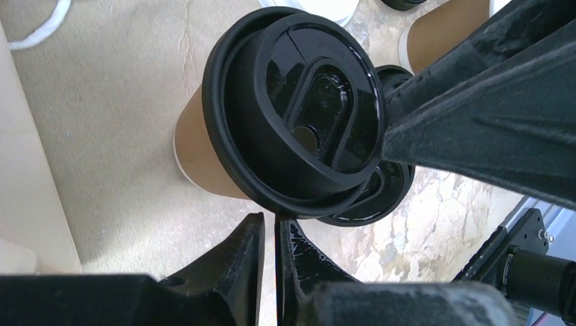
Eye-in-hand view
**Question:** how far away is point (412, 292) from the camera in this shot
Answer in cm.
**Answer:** The depth is 3.3 cm.

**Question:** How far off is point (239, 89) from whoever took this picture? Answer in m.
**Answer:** Point (239, 89) sits about 0.109 m away.

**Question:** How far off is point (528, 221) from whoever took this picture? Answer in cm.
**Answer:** Around 41.5 cm.

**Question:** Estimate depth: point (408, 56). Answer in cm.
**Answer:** It's 29.2 cm away.

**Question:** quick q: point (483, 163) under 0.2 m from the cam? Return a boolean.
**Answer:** true

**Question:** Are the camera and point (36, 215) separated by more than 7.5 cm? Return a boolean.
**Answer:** true

